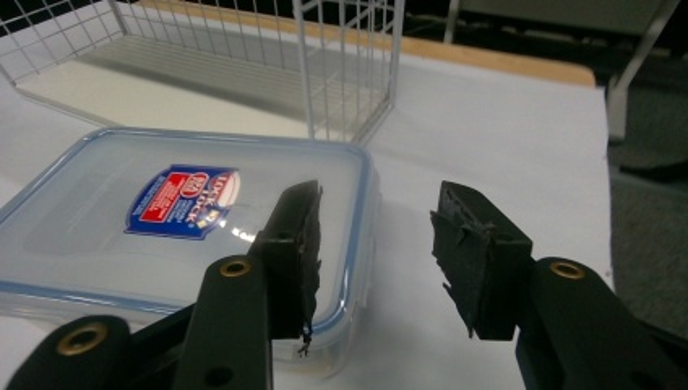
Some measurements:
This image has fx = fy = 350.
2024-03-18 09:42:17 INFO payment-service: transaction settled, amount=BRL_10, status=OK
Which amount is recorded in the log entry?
BRL_10
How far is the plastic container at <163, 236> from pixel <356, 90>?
~0.246 meters
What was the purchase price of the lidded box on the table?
The photo cannot show its price.
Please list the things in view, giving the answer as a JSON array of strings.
["lidded plastic container", "white wire basket", "table with a white covering", "black gripper fingers"]
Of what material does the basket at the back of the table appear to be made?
White-coated metal wire, apparently.
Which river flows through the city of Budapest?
The Danube.
